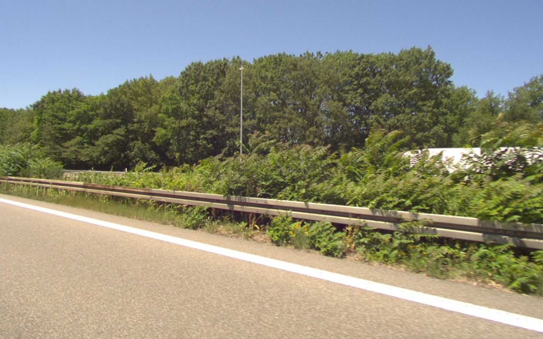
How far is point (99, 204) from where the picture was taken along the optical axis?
10.6m

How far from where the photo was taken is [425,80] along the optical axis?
192ft

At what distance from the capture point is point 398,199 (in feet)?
18.7

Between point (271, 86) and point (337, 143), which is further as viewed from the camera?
point (337, 143)

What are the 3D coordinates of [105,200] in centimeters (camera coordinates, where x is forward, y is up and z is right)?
(1136, -97, -534)

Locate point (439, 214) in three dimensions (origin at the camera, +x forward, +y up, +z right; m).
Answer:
(5.22, -0.61, 2.37)

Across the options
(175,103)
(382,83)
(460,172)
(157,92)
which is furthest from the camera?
(157,92)

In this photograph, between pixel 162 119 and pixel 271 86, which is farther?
pixel 162 119

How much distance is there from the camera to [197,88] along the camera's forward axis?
6314 cm

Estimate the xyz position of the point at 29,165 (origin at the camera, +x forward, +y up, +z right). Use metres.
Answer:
(17.11, 0.20, -11.93)

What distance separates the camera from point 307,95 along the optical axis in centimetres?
6297

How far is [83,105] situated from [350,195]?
82433 millimetres

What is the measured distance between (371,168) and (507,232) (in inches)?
110

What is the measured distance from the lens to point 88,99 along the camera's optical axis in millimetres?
76033

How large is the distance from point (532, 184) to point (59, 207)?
12.1 m

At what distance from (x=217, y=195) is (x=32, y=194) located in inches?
426

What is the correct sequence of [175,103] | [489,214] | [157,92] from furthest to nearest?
[157,92], [175,103], [489,214]

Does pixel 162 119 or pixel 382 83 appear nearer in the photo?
pixel 382 83

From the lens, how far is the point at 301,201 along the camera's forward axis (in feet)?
22.6

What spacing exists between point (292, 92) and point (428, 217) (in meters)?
56.4

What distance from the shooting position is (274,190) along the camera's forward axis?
7.76 metres

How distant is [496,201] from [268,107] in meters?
54.8

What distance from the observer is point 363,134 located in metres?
74.5
